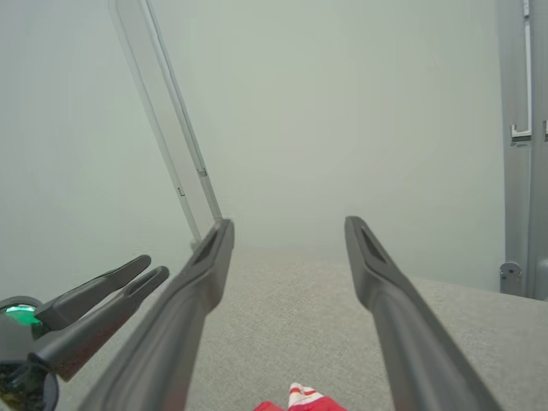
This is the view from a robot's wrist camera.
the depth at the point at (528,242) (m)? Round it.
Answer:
About 0.51 meters.
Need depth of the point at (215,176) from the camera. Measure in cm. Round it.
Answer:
About 112 centimeters.
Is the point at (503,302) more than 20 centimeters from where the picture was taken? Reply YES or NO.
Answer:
YES.
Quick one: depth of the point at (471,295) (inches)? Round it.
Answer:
About 13 inches.
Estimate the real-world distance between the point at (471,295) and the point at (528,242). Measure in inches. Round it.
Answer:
About 12 inches.
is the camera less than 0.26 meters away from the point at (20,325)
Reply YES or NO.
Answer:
YES.
